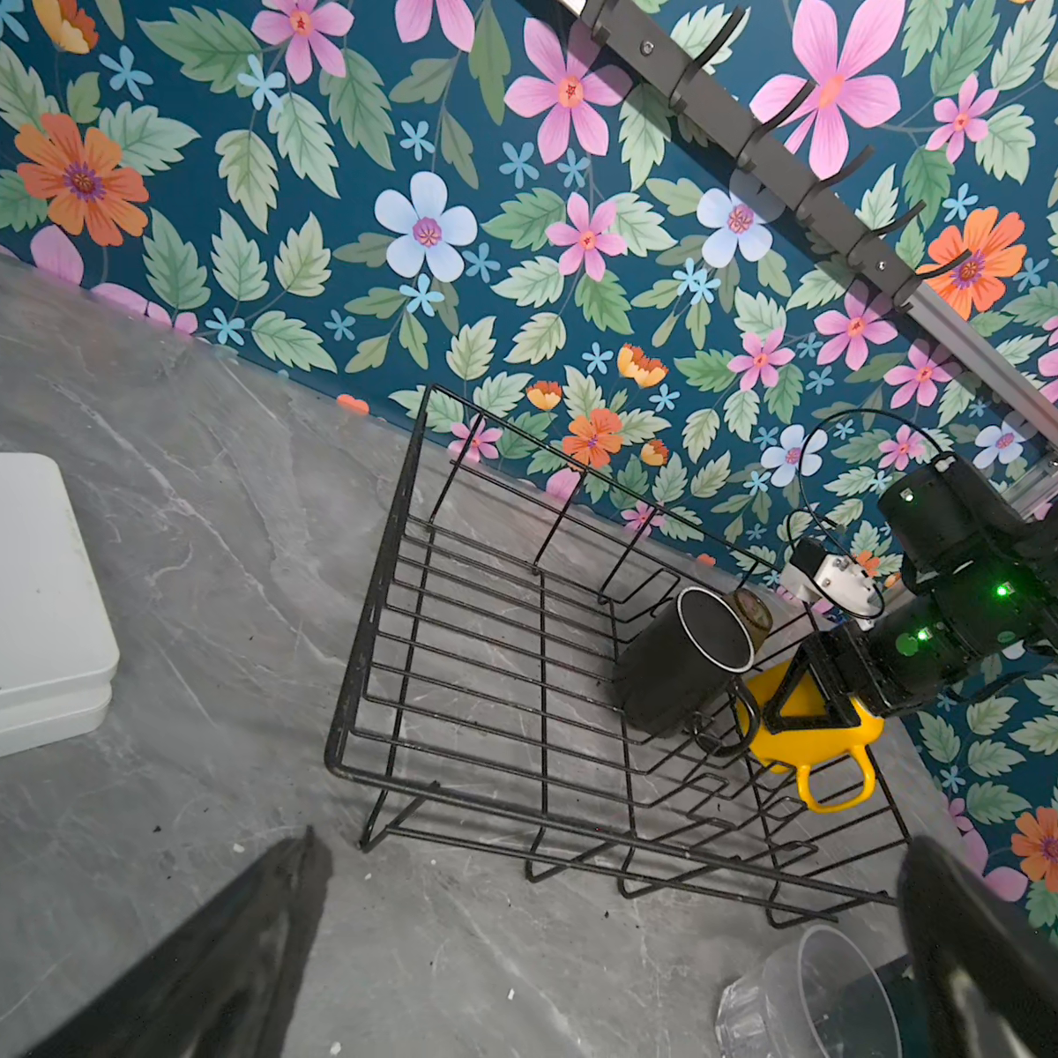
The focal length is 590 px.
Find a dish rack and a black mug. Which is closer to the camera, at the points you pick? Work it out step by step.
Dish rack: pixel (517, 589), depth: about 57.0 cm
Black mug: pixel (682, 659), depth: about 46.9 cm
Compare the depths: 46.9 < 57.0
Closer: black mug
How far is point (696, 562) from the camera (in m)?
0.842
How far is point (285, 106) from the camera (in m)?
0.472
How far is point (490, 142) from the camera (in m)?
0.510
